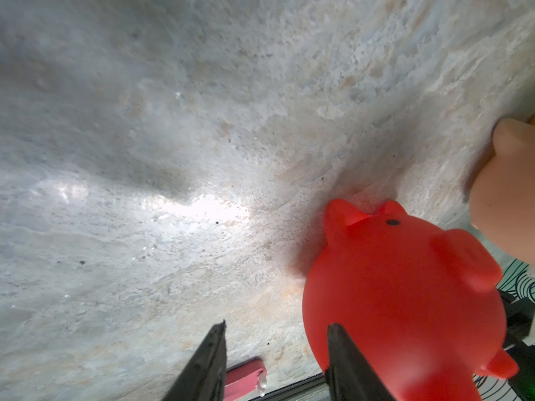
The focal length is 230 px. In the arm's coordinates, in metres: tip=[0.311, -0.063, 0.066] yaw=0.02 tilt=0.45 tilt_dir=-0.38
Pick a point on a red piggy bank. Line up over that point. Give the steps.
Red piggy bank: pixel (402, 279)
Going straight down, the gripper lands at: (237, 239)
Offset right in the picture ≈ 0.067 m
Offset up in the picture ≈ 0.003 m
Picture right, in the arm's axes = (cos(yaw), sin(yaw)) = (cos(0.02), sin(0.02)) = (1.000, 0.020)
Picture up, in the arm's axes = (-sin(yaw), cos(yaw)) = (-0.020, 1.000)
Move = offset right * picture right + offset up * picture up = 0.067 * (1.000, 0.020) + 0.003 * (-0.020, 1.000) = (0.067, 0.004) m
New position = tip + move = (0.311, -0.063) + (0.067, 0.004) = (0.378, -0.059) m
Distance to move = sqrt(0.067^2 + 0.004^2) = 0.067 m
Lined up before moving (within 0.02 m)? 0.067 >= 0.02, so no
